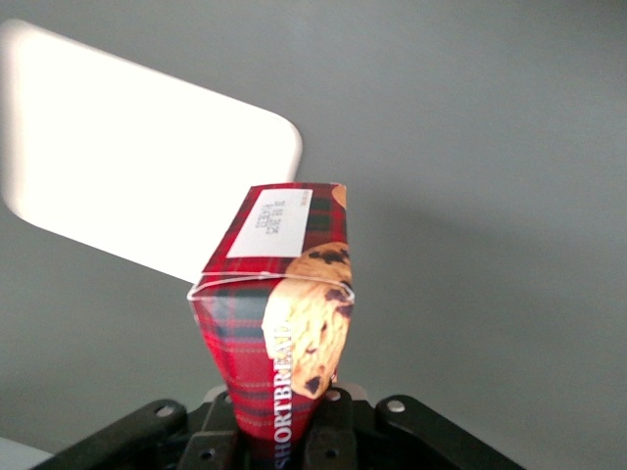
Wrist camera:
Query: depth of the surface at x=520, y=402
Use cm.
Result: 52.2 centimetres.
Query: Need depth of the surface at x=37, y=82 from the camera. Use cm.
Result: 44.3 centimetres.
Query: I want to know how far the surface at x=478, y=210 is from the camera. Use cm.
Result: 43.0 centimetres.
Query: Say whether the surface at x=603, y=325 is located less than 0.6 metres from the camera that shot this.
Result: Yes.
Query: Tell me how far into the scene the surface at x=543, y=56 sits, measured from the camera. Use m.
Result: 0.369 metres.
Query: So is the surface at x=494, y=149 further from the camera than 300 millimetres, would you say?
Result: Yes.
